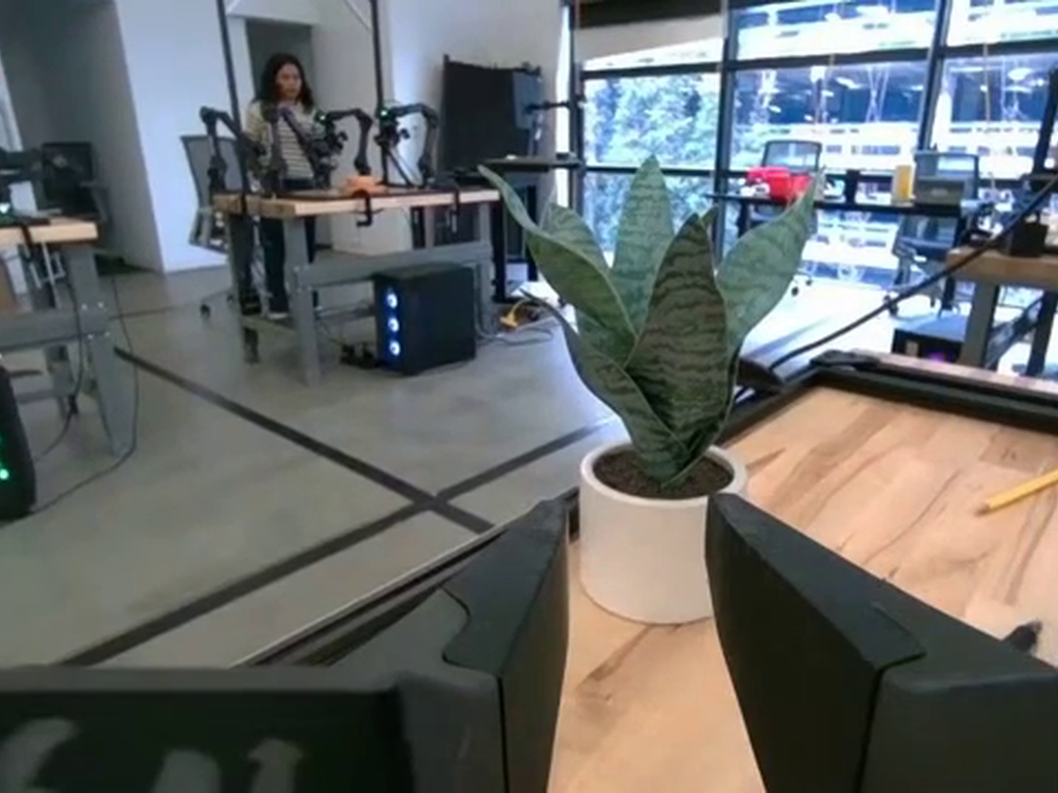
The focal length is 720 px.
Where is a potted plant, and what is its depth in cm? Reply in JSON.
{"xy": [671, 309], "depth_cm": 32.3}
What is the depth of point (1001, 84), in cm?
391.3
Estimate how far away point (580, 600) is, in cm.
42.1
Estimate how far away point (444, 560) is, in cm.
43.1
